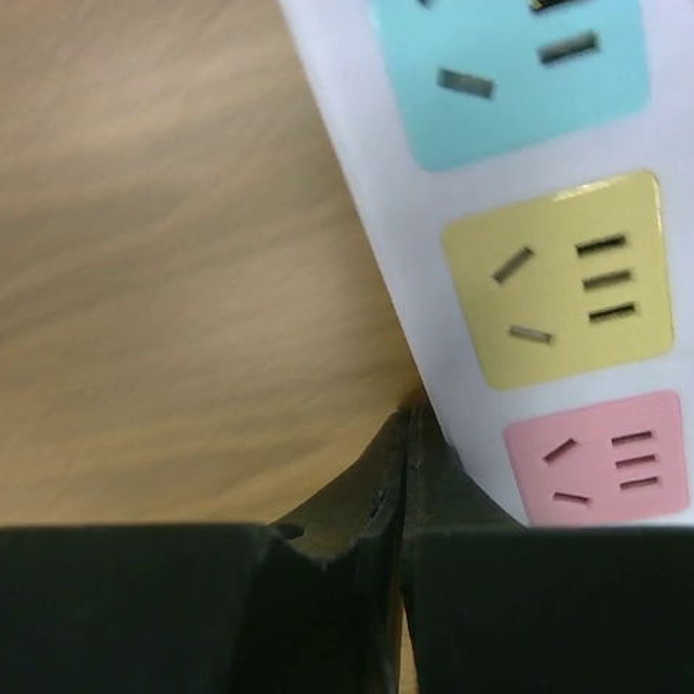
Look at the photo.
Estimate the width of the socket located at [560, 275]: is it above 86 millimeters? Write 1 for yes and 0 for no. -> 0
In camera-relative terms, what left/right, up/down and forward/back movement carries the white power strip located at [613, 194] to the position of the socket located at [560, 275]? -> left by 7 millimeters, down by 12 millimeters, forward by 8 millimeters
